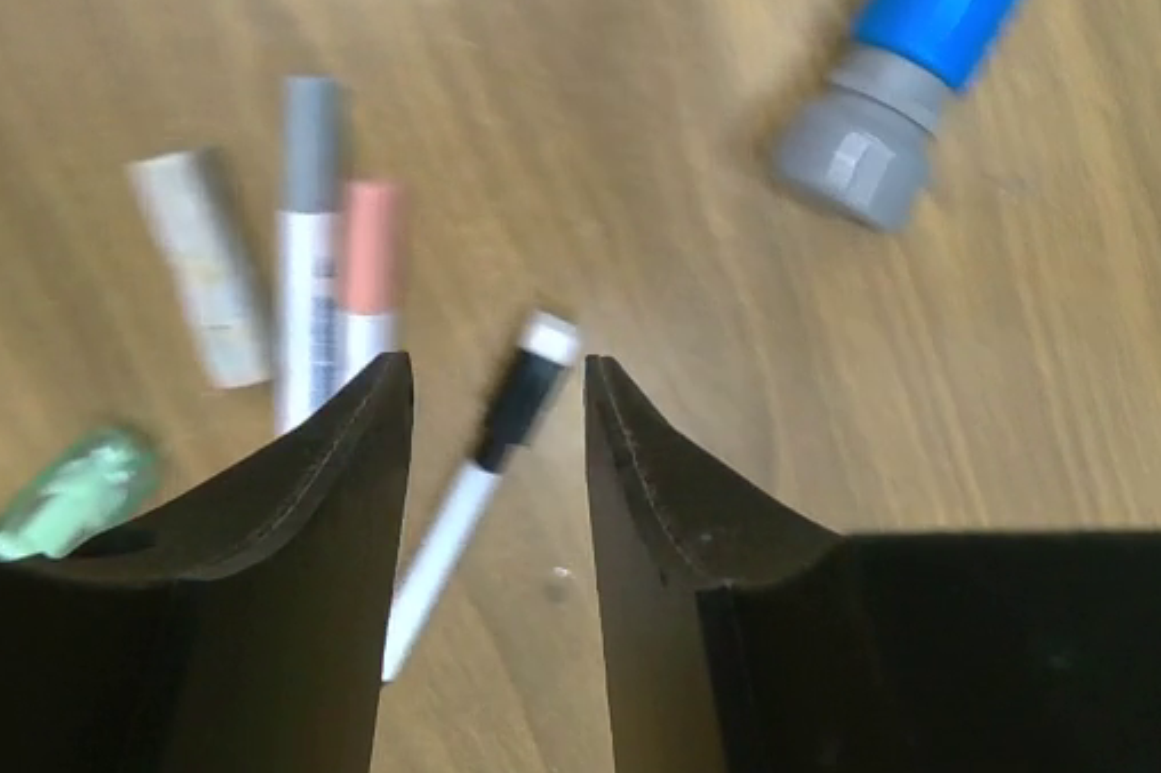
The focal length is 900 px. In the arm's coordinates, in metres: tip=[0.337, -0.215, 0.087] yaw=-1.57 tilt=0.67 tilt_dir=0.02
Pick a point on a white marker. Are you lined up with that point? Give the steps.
White marker: at (314, 97)
Where the gripper would land if it went straight down: (516, 281)
Error right in the image ~ -0.044 m
Error up in the image ~ 0.044 m
Image right, in the arm's axes = (cos(yaw), sin(yaw)) = (cos(-1.57), sin(-1.57)) = (0.001, -1.000)
Image up, in the arm's axes = (-sin(yaw), cos(yaw)) = (1.000, 0.001)
Move = error right * image right + error up * image up = -0.044 * (0.001, -1.000) + 0.044 * (1.000, 0.001) = (0.044, 0.044) m
Goal = tip + move = (0.337, -0.215) + (0.044, 0.044) = (0.381, -0.171) m
Length of the move = sqrt(0.044**2 + 0.044**2) = 0.062 m
Lined up (within 0.02 m)? 0.062 >= 0.02, so no
